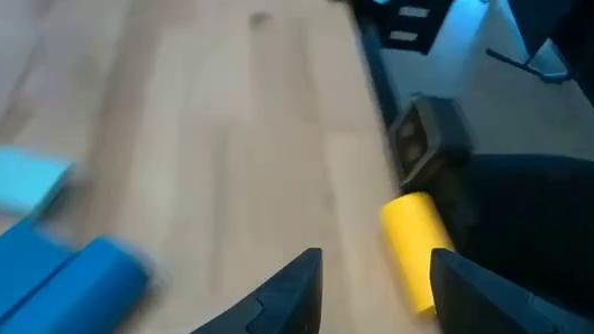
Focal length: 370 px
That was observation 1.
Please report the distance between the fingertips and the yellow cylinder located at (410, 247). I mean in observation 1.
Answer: 3.3 inches.
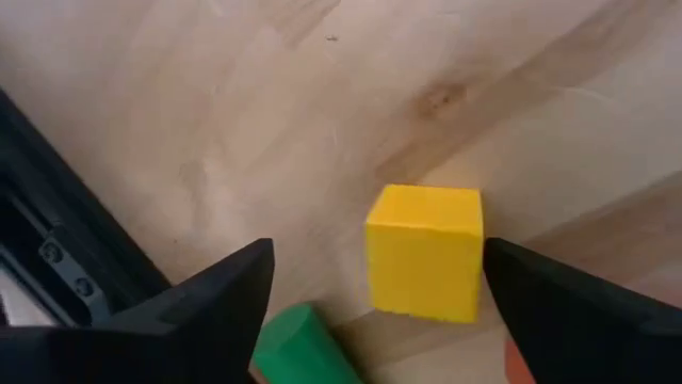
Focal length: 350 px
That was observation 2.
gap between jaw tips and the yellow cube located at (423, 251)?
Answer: 0.9 inches.
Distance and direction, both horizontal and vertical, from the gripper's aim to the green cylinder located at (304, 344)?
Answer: Left by 1.0 inches, then down by 1.6 inches.
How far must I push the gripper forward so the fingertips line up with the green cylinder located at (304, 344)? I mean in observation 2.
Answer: 0.2 inches.
